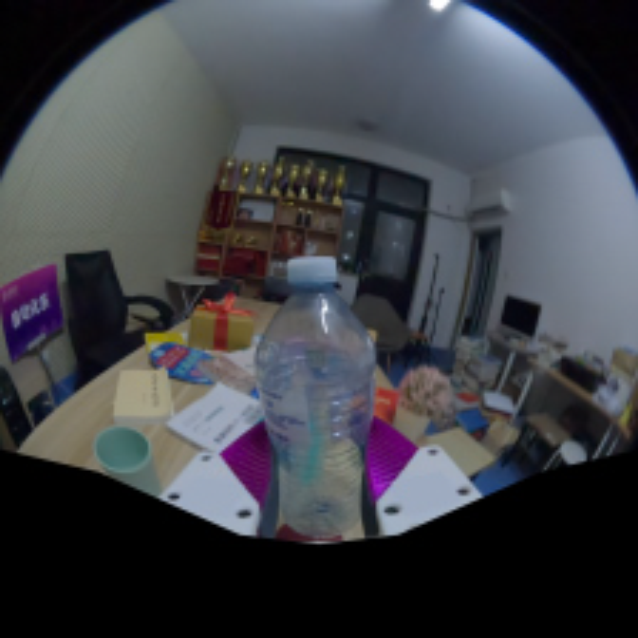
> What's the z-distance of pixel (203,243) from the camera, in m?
~3.09 m.
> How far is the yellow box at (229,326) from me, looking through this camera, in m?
~0.74 m.
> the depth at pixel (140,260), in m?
~1.86 m.
